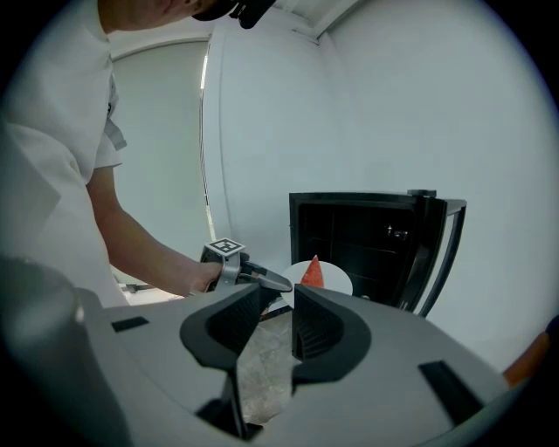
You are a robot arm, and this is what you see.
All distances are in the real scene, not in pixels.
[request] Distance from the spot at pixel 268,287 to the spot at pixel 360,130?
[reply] About 43.7 inches.
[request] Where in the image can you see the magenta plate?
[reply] Magenta plate not found.
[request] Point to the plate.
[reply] 336,281
